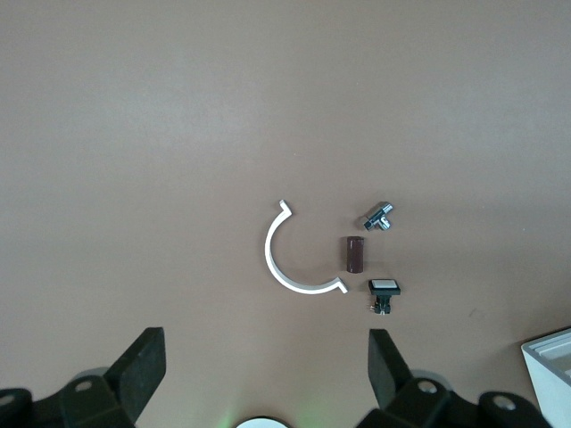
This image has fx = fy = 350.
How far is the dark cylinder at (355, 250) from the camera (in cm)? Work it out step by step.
Physical span ≈ 6.5 cm
Edges: (355, 236), (355, 273)
Span in the image = 273 − 236 = 37 px
Distance = focal length × physical span / span in the image = 350 × 6.5 / 37 = 61.5 cm
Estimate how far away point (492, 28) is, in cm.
55.1
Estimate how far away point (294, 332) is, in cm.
65.9
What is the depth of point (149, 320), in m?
0.665
